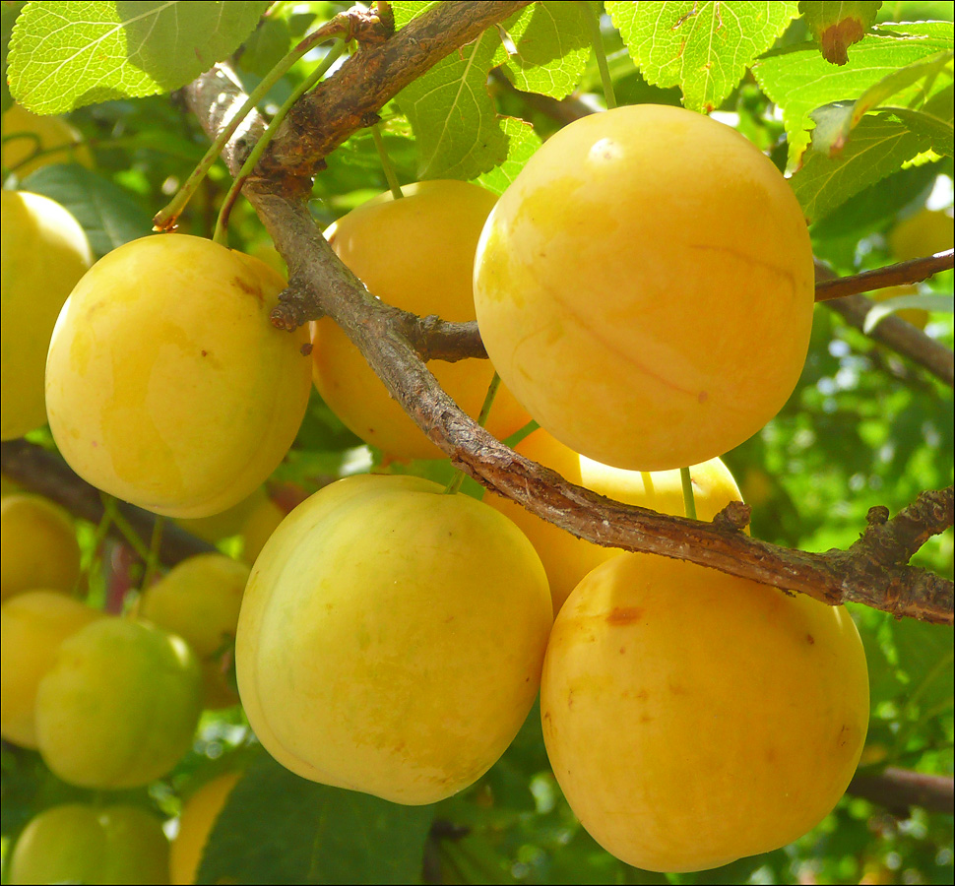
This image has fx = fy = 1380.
length the fruit stem near (268, 139) please
-> 2.5 cm
What's the z-distance of the fruit stem near (268, 139) from the camera?
1) 25.2 cm 2) 43.0 cm 3) 14.8 cm
-> 3) 14.8 cm
